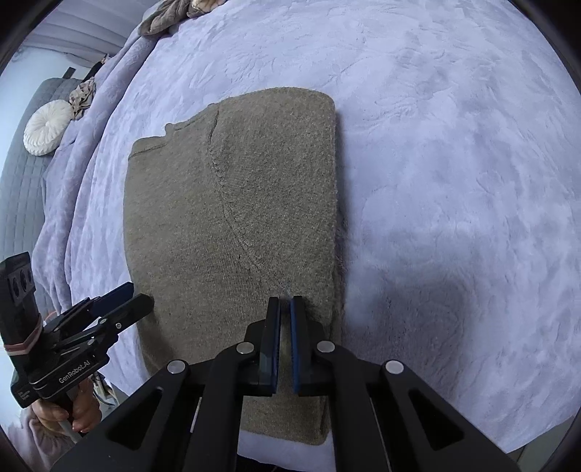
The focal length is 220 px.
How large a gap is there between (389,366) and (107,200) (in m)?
0.46

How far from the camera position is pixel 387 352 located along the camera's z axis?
11.8 cm

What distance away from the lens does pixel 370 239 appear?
4.97 inches

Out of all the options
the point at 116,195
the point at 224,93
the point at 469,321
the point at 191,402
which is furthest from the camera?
the point at 116,195

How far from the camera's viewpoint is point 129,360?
0.26 metres

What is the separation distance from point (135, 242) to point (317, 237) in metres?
0.17

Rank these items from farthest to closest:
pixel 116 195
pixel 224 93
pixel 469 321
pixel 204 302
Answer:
1. pixel 116 195
2. pixel 224 93
3. pixel 204 302
4. pixel 469 321

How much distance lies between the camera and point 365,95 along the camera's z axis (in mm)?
129

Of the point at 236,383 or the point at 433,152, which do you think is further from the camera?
the point at 433,152

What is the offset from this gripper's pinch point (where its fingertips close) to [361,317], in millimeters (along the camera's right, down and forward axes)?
(46, 7, -2)

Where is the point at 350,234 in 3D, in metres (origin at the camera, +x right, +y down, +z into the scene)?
(0.040, -0.008, 0.132)

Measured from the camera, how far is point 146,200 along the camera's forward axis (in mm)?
182

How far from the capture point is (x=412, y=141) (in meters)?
0.12

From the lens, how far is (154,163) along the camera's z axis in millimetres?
191

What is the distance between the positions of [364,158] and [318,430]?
0.596 ft

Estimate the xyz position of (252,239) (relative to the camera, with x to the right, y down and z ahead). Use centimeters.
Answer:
(-2.0, -0.5, 13.7)

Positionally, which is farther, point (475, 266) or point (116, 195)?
point (116, 195)

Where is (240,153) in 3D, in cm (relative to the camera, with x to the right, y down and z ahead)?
(-3.1, -6.6, 14.4)

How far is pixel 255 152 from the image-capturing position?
0.14 meters

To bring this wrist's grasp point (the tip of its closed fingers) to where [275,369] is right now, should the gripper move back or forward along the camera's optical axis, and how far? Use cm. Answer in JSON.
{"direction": "back", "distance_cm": 5.7}

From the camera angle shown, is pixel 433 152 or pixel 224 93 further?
pixel 224 93

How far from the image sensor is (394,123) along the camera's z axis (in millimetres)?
120

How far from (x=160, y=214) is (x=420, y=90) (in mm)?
231

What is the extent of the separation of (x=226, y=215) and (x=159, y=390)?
112 millimetres

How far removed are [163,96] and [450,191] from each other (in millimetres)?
374

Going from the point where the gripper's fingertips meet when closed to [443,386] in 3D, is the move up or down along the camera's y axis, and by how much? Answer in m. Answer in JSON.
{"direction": "down", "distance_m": 0.055}

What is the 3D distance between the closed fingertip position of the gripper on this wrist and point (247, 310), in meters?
0.03
